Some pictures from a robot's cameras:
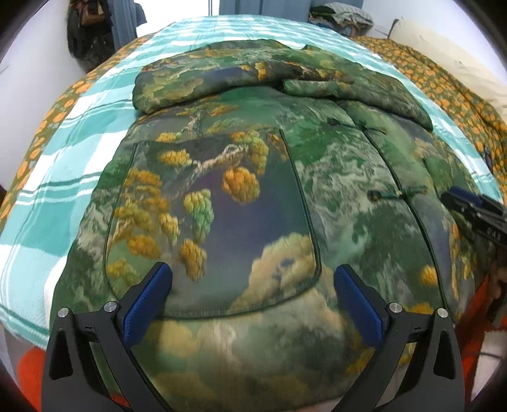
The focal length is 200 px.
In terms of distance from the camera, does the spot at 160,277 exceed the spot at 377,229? No
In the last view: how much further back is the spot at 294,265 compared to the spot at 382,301 3.4 centimeters
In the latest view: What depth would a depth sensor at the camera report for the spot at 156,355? 7.1 centimeters
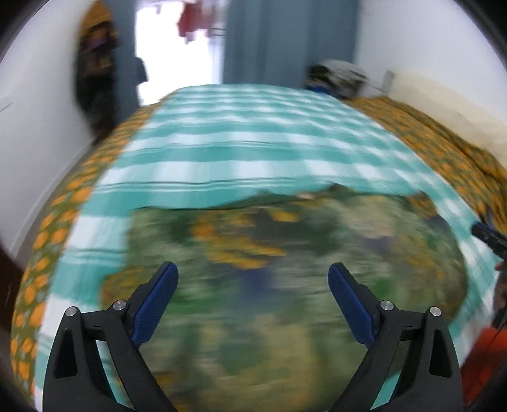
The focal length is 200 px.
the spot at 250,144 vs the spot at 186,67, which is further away The spot at 186,67
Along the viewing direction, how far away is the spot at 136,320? 6.2 centimeters
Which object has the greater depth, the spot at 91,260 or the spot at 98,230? The spot at 98,230
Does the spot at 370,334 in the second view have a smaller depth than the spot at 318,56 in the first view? Yes
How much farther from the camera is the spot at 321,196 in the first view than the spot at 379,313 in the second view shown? 6.0 centimeters
